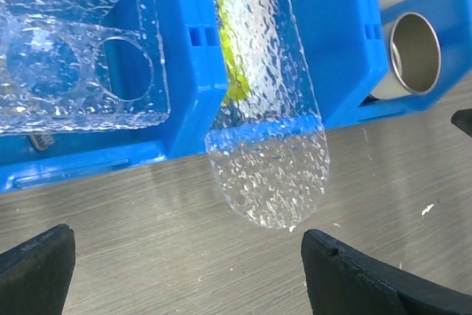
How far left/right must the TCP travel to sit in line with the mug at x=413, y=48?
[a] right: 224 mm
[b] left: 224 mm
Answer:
[a] right: 224 mm
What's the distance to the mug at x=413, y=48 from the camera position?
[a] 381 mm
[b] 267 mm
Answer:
[a] 381 mm
